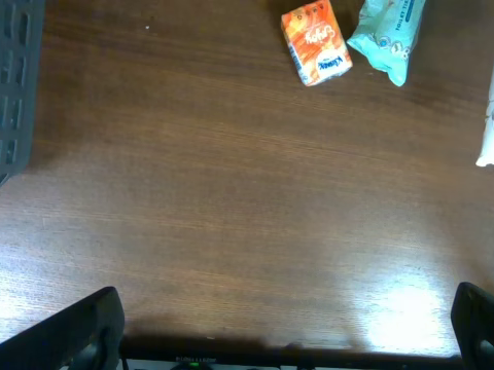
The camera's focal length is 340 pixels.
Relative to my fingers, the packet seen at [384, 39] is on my right.
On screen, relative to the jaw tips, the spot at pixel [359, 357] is lower.
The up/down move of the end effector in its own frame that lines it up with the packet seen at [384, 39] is 5.7 centimetres up.
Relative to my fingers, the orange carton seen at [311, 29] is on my right.
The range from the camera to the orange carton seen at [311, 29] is 34.0 centimetres.
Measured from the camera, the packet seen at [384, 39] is 33.6 centimetres away.
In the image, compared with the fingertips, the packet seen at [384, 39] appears higher.
